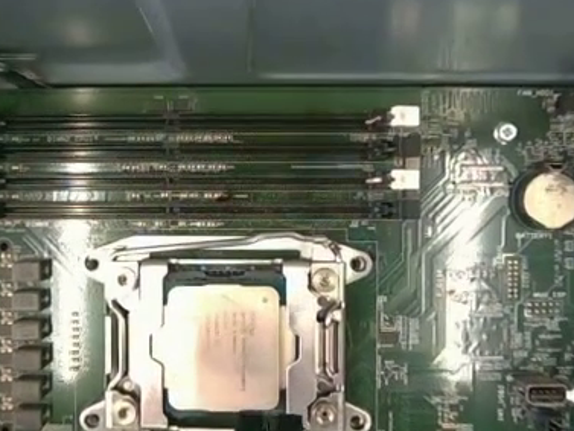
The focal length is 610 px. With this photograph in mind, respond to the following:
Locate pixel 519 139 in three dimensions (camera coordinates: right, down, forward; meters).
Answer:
(0.082, -0.027, 0.222)

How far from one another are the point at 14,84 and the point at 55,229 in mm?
54

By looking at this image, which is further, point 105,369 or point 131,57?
point 105,369

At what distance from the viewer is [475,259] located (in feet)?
0.725

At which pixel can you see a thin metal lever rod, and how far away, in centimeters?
(220, 245), 21.0 centimeters

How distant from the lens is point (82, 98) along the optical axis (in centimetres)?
20.9

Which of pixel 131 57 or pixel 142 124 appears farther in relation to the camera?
pixel 142 124

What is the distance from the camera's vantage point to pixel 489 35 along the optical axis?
16.7cm

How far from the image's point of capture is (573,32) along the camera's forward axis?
16.6 cm

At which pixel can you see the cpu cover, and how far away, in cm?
(130, 357), 20.7 cm

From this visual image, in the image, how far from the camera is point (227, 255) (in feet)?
0.690

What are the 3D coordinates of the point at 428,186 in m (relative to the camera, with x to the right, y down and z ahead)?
(0.050, -0.010, 0.219)

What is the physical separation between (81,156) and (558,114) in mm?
170

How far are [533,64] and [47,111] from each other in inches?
6.46

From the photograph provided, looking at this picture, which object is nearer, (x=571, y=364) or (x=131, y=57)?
(x=131, y=57)

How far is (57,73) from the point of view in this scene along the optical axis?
202 mm

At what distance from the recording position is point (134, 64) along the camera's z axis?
0.192 m

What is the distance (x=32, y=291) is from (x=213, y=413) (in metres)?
0.076

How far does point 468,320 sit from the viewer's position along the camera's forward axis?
0.221 meters
